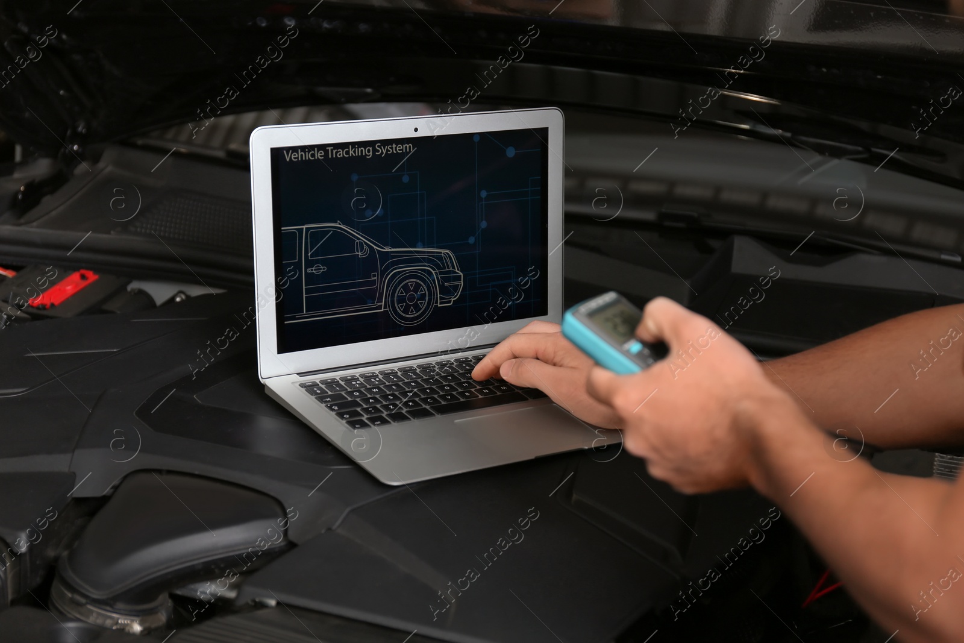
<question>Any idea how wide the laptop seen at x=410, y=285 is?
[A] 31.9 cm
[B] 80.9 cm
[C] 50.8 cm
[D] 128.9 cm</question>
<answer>A</answer>
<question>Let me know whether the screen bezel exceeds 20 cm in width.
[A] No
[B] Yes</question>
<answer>B</answer>
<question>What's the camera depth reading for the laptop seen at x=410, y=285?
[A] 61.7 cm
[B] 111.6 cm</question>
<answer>B</answer>
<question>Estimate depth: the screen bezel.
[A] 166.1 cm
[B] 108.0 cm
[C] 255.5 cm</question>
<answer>B</answer>
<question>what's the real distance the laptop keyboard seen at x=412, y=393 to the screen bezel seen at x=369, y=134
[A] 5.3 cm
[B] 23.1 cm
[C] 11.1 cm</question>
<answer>B</answer>
